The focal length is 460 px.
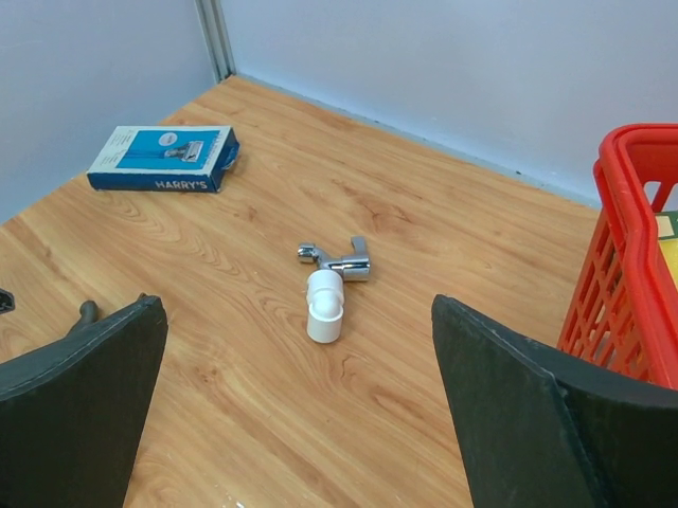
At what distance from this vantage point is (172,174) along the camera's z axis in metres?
0.598

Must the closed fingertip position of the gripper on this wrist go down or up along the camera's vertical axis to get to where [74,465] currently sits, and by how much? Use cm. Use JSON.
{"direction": "down", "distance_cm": 2.5}

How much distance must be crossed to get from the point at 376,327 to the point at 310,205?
19.7 cm

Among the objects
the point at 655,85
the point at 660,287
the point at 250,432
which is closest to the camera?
the point at 660,287

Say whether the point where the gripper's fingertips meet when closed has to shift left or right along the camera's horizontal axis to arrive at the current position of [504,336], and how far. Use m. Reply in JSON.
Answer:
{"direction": "right", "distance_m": 0.056}

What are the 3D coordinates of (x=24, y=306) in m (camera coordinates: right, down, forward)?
(-0.371, 0.062, 0.504)

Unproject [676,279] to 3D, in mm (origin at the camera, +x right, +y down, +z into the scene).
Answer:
(163, 13, 233)

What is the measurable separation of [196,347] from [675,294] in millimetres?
397

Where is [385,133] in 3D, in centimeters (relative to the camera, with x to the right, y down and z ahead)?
(6.7, -17.9, 68.2)

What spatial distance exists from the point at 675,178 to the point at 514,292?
225 millimetres

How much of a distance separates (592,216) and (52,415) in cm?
59.6

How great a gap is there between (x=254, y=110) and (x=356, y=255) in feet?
1.239

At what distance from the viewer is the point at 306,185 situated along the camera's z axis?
0.617 meters

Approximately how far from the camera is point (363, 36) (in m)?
0.637

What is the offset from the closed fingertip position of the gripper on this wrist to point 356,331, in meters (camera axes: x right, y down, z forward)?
(0.036, 0.062, 0.319)

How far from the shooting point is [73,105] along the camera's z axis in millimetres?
662

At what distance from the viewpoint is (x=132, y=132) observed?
0.663m

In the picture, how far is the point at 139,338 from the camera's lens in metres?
0.121

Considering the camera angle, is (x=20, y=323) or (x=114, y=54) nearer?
(x=20, y=323)

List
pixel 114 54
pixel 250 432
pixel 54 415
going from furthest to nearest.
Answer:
pixel 114 54 > pixel 250 432 > pixel 54 415

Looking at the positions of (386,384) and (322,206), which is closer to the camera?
(386,384)

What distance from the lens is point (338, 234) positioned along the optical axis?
55.6 cm

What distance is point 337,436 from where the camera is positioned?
0.401m

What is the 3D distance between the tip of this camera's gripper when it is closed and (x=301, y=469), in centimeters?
28.8

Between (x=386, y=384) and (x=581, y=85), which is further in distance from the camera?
(x=581, y=85)

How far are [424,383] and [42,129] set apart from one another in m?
0.641

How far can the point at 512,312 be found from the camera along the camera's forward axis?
476 millimetres
